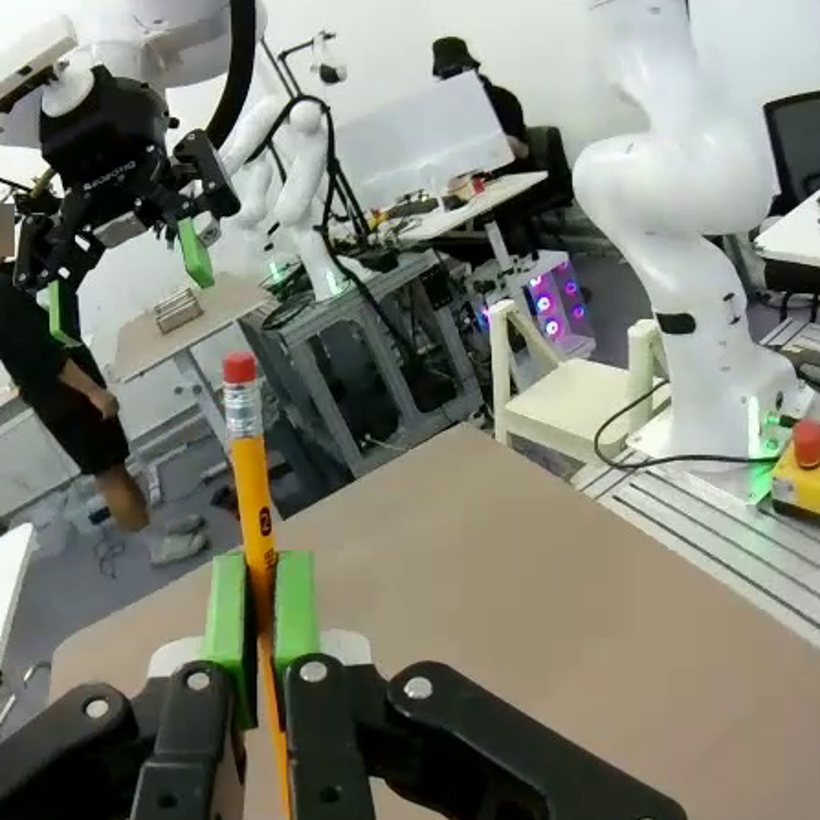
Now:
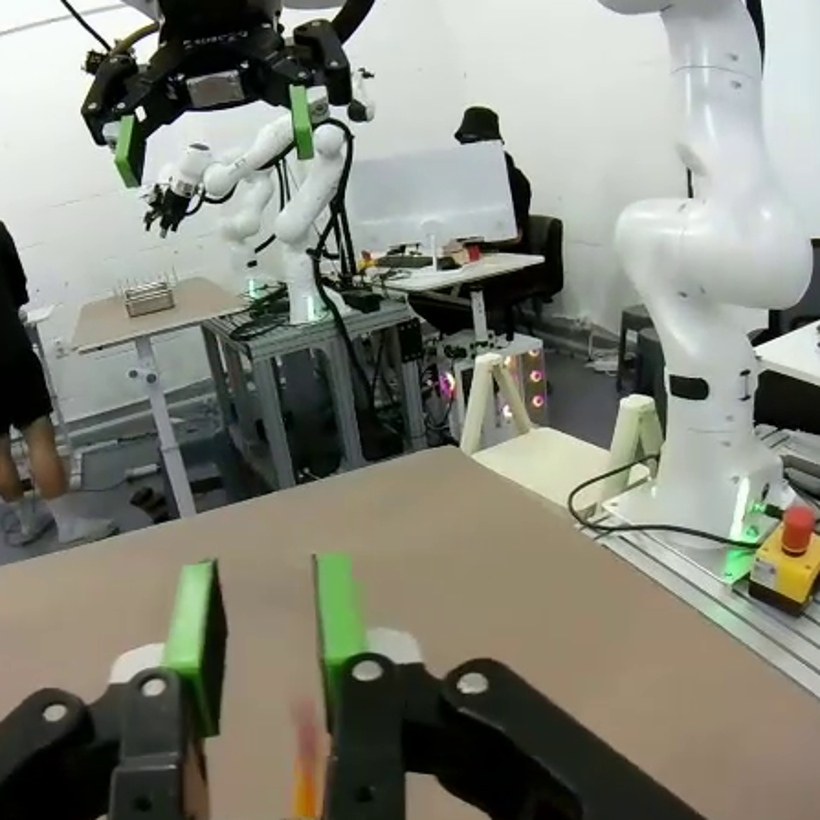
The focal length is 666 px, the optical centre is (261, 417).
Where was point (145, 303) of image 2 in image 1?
[175, 316]
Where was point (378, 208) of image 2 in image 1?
[374, 165]
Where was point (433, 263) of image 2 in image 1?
[440, 204]
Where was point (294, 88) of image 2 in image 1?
[181, 222]
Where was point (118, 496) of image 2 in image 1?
[198, 500]
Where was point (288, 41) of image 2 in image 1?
[173, 160]
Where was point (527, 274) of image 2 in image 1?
[536, 191]
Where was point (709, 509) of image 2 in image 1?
[723, 432]
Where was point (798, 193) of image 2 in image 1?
[778, 48]
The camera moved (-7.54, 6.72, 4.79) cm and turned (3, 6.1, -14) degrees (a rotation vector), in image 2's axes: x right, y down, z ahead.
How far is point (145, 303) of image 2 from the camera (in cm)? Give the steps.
Match in image 1: (175, 316)
Lens distortion: small
Without the rotation = (175, 316) rotated by (-3, -6.1, 14) degrees = (127, 323)
Parallax in y = 323 − 303 = 20 px
Pixels from centre = 323 − 417 = -94 px
Depth = (focal length × move down − pixels from centre × move ahead) / parallax = (666 × 6.72 − (-94) × 4.79) / 20 = (4475.52 − (-450.26)) / 20 = 4925.78 / 20 = 246.3 cm
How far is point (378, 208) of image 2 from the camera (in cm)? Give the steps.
Match in image 1: (374, 165)
Lens distortion: too large to triangulate
Depth by eye ≈ 258.0 cm
